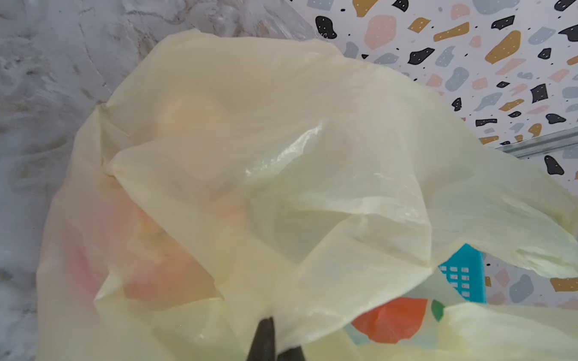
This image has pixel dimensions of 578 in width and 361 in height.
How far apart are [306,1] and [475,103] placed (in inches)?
16.32

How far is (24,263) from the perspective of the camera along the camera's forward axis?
0.569 ft

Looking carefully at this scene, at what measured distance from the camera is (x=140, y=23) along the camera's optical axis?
0.829 feet

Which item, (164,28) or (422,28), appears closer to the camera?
(164,28)

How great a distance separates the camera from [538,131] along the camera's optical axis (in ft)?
2.213

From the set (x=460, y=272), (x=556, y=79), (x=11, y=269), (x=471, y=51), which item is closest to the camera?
(x=11, y=269)

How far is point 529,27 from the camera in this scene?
0.445 m

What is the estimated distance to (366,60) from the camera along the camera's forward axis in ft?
1.727

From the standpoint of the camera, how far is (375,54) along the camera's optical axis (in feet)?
1.682

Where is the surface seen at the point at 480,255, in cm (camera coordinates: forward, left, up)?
(41.6, -27.0, -9.8)

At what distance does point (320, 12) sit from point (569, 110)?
21.83 inches

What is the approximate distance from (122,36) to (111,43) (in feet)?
0.040

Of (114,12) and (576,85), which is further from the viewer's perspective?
(576,85)

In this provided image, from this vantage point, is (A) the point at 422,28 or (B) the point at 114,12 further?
(A) the point at 422,28

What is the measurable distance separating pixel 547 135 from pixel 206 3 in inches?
30.85

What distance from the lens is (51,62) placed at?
0.662 feet

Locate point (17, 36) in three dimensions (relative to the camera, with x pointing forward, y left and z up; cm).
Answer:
(19.1, 18.9, 9.4)

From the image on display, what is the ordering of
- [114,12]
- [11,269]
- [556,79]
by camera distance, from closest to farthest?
[11,269]
[114,12]
[556,79]

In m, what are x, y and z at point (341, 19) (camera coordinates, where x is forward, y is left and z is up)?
(0.455, -0.083, 0.241)

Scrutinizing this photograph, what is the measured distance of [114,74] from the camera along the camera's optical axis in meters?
0.230

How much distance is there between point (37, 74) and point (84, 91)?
0.093 feet

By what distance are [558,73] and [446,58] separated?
20.1cm

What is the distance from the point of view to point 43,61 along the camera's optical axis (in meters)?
0.199
